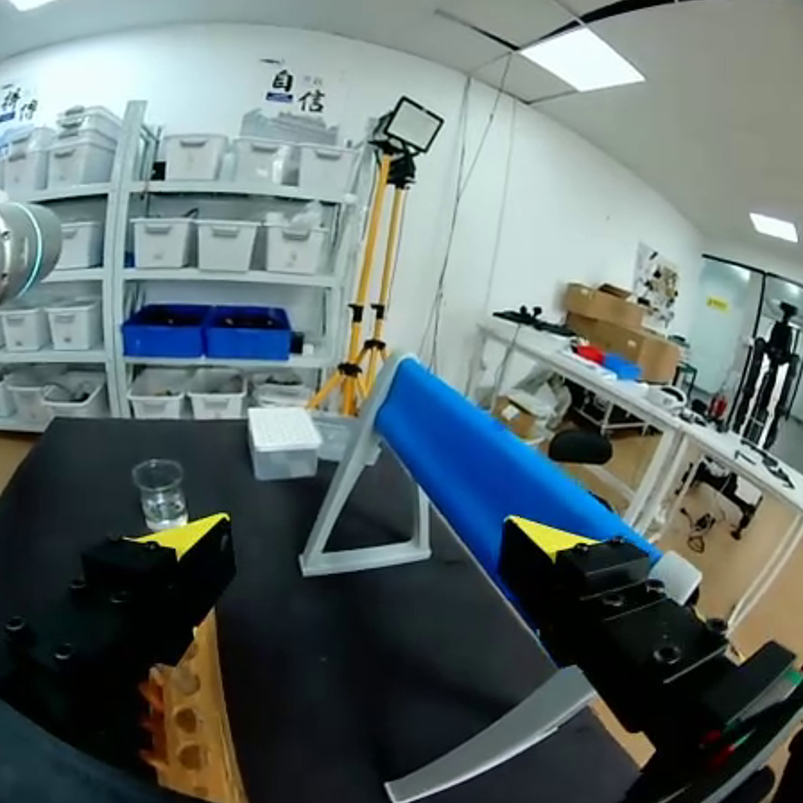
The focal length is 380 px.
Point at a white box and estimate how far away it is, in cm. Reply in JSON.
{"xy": [285, 440], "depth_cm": 57.1}
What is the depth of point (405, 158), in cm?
163.3
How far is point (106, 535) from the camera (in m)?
0.379
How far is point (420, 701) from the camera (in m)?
0.259
